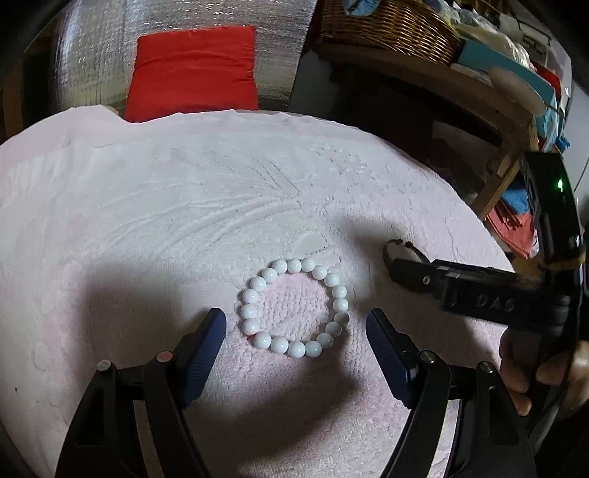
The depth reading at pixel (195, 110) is 47.3 cm.
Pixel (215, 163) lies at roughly 23.3 cm from the camera.
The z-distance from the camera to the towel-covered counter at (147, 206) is 16.7 cm.
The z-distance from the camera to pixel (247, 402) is 9.4 cm.
